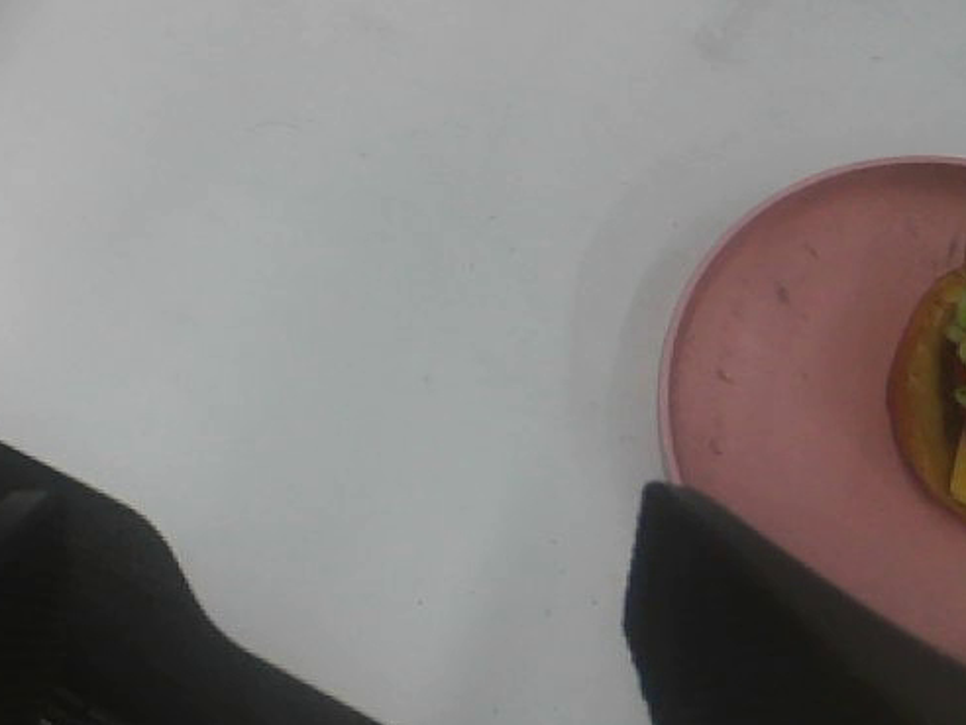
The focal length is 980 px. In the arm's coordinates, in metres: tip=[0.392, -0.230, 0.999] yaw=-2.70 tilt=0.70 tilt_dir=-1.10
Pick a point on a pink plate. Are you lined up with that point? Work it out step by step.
Pink plate: pixel (792, 364)
Where the gripper would land if lowered straight down: (349, 614)
Offset right in the picture: about 0.166 m
Offset up in the picture: about 0.090 m
Picture right, in the arm's axes = (cos(yaw), sin(yaw)) = (cos(-2.70), sin(-2.70)) = (-0.904, -0.427)
Picture up, in the arm's axes = (-sin(yaw), cos(yaw)) = (0.427, -0.904)
Move = offset right * picture right + offset up * picture up = 0.166 * (-0.904, -0.427) + 0.090 * (0.427, -0.904) = (-0.112, -0.152) m
Goal = tip + move = (0.392, -0.230) + (-0.112, -0.152) = (0.280, -0.382) m
Distance to move = sqrt((-0.112)^2 + (-0.152)^2) = 0.189 m
Lined up (within 0.02 m)? 0.189 >= 0.02, so no
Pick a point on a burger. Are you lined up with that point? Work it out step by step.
Burger: pixel (943, 390)
Where the gripper would land if lowered straight down: (349, 614)
Offset right in the picture: about 0.204 m
Offset up in the picture: about 0.073 m
Picture right, in the arm's axes = (cos(yaw), sin(yaw)) = (cos(-2.70), sin(-2.70)) = (-0.904, -0.427)
Picture up, in the arm's axes = (-sin(yaw), cos(yaw)) = (0.427, -0.904)
Move = offset right * picture right + offset up * picture up = 0.204 * (-0.904, -0.427) + 0.073 * (0.427, -0.904) = (-0.153, -0.153) m
Goal = tip + move = (0.392, -0.230) + (-0.153, -0.153) = (0.239, -0.383) m
Distance to move = sqrt((-0.153)^2 + (-0.153)^2) = 0.216 m
Lined up (within 0.02 m)? 0.216 >= 0.02, so no
